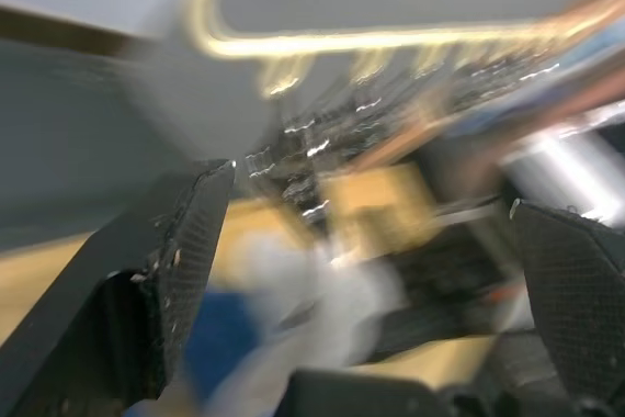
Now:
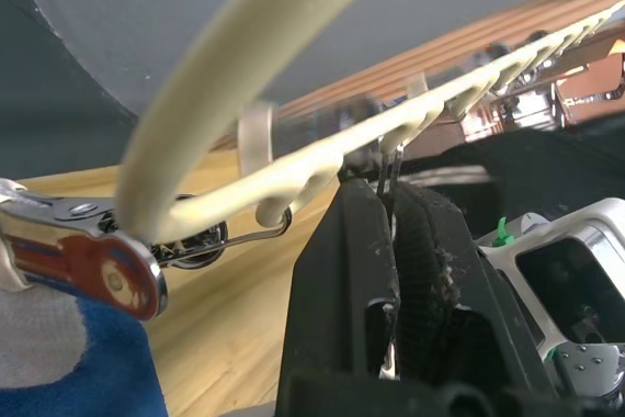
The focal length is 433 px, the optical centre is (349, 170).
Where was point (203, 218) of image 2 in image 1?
moved
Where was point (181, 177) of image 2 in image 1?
moved
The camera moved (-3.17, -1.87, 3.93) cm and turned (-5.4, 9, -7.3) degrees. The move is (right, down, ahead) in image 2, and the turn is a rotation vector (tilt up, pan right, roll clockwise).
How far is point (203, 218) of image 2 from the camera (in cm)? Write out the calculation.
Same point in image 1: it moved, so can't triangulate
Depth: about 8.0 cm
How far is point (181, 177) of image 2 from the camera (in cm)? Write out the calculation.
Same point in image 1: it moved, so can't triangulate
Depth: about 7.4 cm
